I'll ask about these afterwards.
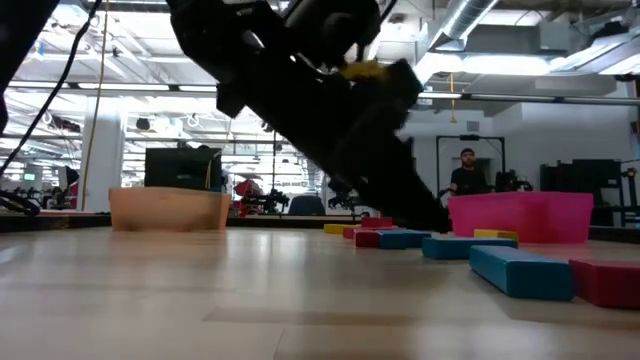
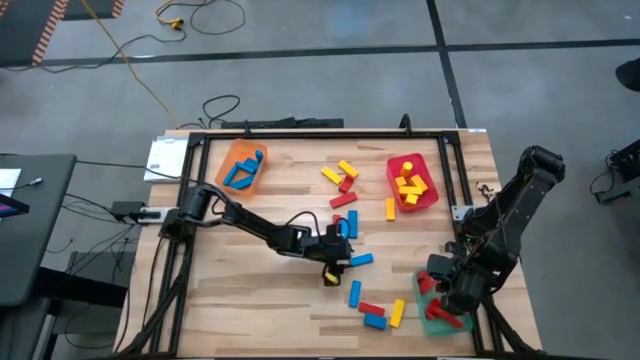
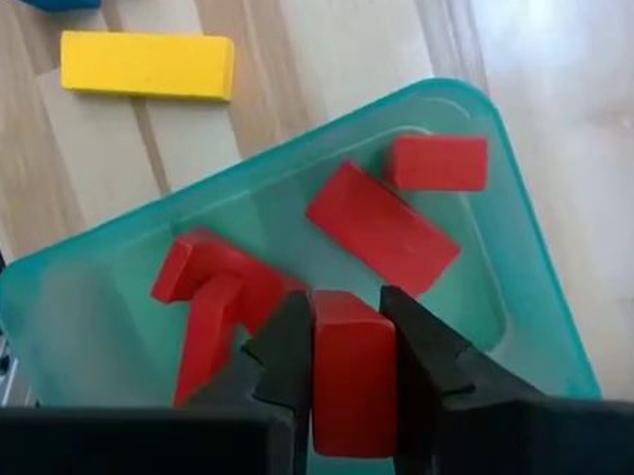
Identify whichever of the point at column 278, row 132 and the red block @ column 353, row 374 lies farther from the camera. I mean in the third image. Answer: The point at column 278, row 132.
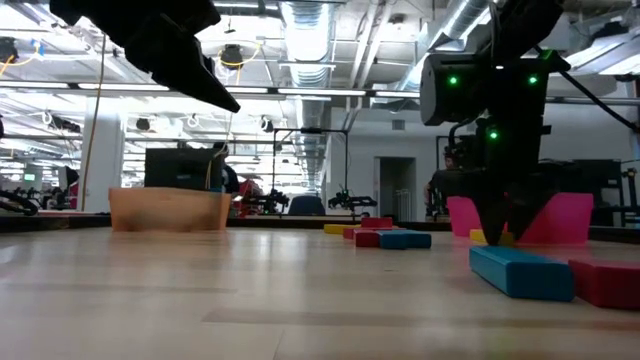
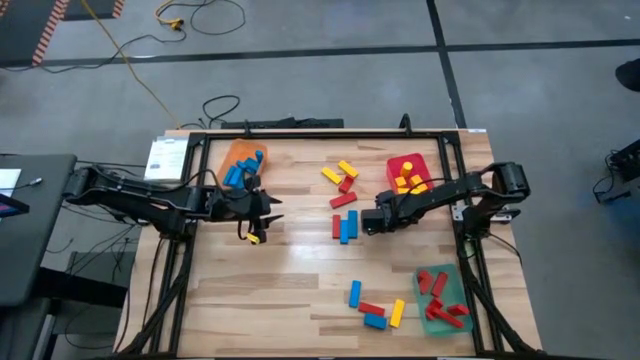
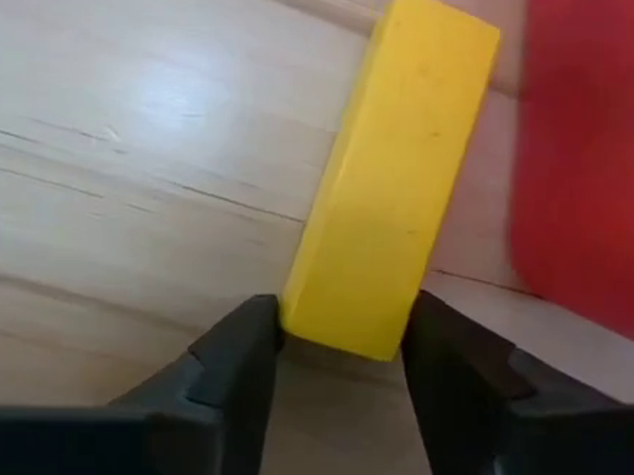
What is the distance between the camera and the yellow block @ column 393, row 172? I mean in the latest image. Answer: 8.6 cm.
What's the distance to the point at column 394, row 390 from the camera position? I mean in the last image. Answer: 10.7 cm.
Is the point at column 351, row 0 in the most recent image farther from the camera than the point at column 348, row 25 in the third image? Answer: No.
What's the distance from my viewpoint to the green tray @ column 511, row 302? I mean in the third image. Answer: 20.5 cm.
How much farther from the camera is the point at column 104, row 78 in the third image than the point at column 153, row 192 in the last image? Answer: 10.4 cm.
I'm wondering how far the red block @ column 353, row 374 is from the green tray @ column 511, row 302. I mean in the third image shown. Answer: 14.9 cm.
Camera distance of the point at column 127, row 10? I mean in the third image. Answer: 20.4 cm.
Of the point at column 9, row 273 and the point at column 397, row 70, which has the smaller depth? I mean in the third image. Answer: The point at column 9, row 273.
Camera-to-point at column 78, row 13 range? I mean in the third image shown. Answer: 20.7 cm.
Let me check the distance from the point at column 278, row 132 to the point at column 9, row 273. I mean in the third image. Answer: 12.0 cm.
